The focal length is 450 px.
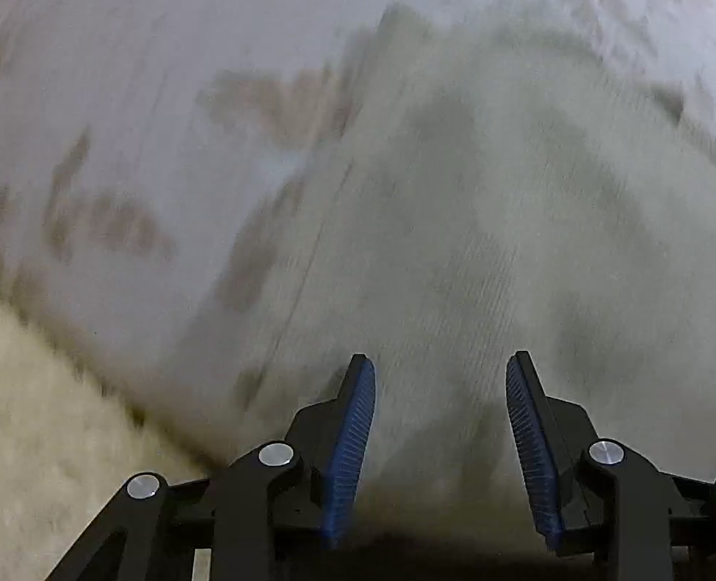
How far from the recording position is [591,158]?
19.5cm

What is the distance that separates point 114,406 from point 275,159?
0.366ft

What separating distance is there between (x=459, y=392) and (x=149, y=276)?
119 mm

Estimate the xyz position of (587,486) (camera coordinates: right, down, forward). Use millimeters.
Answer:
(42, 38, 73)

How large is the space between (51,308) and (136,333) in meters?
0.038

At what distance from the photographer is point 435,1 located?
8.95 inches

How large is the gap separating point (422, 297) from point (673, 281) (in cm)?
13.4

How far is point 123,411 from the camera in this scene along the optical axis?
0.147 m

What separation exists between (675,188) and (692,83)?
199 mm

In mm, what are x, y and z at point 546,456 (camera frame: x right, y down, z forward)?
(36, 34, 80)

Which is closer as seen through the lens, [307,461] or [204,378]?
[307,461]

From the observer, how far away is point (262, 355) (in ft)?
0.506

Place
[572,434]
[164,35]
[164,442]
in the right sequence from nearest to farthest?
[572,434] → [164,442] → [164,35]

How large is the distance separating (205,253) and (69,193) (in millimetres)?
65

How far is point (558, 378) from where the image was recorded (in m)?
0.166

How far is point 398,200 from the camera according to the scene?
173mm

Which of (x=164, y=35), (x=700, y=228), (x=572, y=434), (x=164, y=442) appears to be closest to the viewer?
(x=572, y=434)

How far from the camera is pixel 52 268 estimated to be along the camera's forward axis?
5.66 inches

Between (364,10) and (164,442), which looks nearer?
(164,442)

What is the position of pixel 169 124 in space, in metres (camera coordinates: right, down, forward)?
(-0.079, -0.065, 0.165)

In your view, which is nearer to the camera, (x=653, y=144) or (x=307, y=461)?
(x=307, y=461)

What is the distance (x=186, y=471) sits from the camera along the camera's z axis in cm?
14.9

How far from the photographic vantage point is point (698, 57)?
32.6cm
